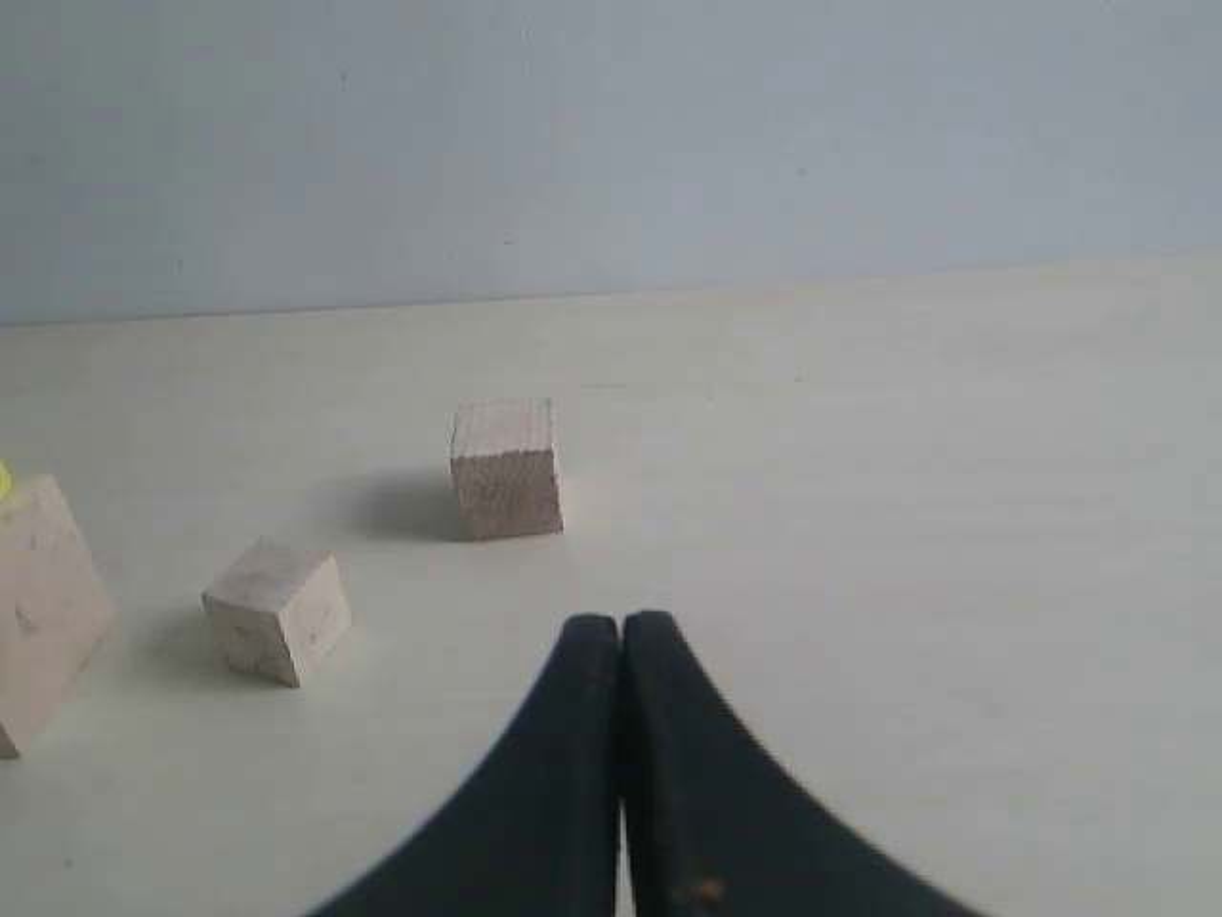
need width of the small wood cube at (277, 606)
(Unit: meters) 0.062 m.
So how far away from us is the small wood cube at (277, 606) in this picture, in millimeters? 377 mm.
